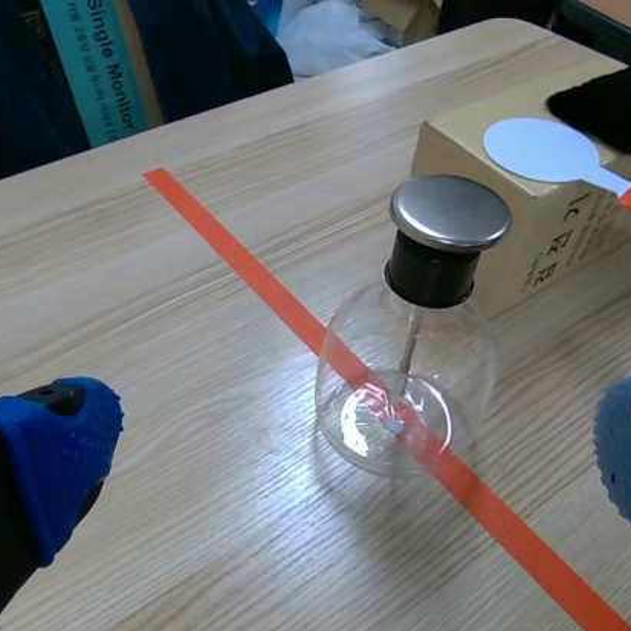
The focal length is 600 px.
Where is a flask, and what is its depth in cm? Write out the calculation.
Position in the image: (407, 365)
Edge pixels: (340, 308), (492, 341)
Span in pixels = √((492 − 340)² + (341 − 308)²) = 156 px
Physical span ≈ 7.7 cm
Distance = focal length × physical span ÷ span in pixels = 600 × 7.7 ÷ 156 = 29.6 cm
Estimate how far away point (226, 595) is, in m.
0.29
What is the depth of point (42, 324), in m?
0.40
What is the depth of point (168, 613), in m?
0.29
